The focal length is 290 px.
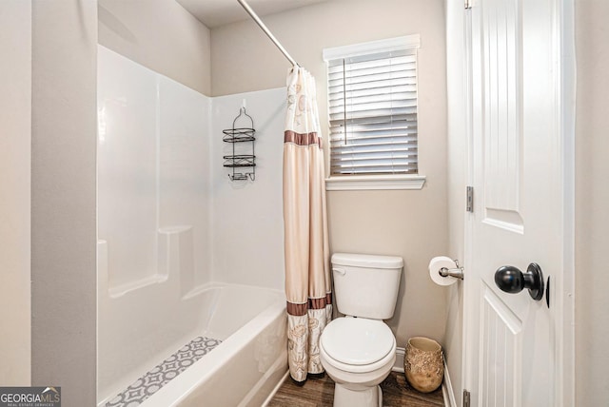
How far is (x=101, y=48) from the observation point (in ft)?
5.09

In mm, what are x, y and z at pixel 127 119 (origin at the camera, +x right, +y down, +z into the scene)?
(-1069, -510, 1731)

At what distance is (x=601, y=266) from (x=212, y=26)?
2.80 meters

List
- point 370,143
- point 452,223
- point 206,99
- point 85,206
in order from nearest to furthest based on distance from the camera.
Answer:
point 85,206
point 452,223
point 370,143
point 206,99

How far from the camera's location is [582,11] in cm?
39

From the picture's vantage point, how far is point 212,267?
2363 millimetres

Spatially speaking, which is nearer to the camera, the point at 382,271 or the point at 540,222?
the point at 540,222

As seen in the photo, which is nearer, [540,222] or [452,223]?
[540,222]

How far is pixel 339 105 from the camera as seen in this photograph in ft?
6.77

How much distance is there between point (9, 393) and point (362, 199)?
1.77 meters

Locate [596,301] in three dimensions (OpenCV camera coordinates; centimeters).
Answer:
(38, 13, 37)

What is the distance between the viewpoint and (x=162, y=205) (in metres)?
1.96

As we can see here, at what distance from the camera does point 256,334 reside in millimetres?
1534

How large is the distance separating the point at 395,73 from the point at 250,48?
116 cm

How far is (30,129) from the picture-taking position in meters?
0.58

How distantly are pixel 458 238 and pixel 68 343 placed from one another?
1459mm

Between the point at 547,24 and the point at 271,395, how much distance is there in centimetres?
194

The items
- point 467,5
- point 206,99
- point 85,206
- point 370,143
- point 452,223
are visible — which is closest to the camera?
point 85,206

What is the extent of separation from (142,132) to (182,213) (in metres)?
0.62

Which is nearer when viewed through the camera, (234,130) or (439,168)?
(439,168)

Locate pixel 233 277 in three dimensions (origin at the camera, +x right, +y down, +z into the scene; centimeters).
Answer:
(-58, 60, 232)

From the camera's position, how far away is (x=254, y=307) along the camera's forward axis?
2.17m

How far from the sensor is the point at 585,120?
1.27 feet
